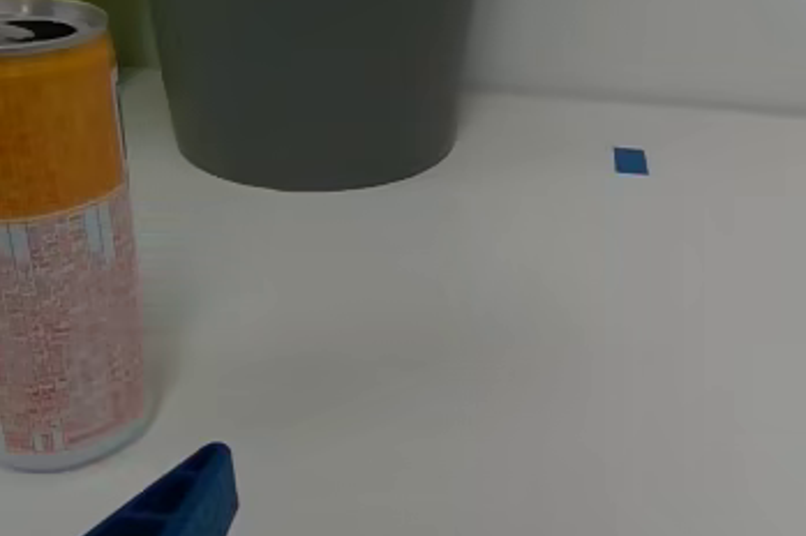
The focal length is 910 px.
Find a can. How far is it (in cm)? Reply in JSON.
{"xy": [70, 368], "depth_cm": 25.6}
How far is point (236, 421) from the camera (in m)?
0.300
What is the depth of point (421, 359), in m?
0.342
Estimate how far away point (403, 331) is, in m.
0.357
